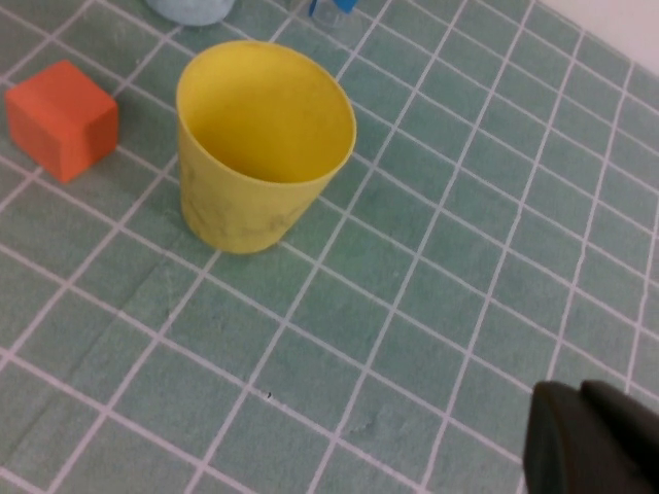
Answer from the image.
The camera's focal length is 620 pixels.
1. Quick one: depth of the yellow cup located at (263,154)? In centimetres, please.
about 34.2 centimetres
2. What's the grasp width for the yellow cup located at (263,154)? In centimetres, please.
about 7.8 centimetres
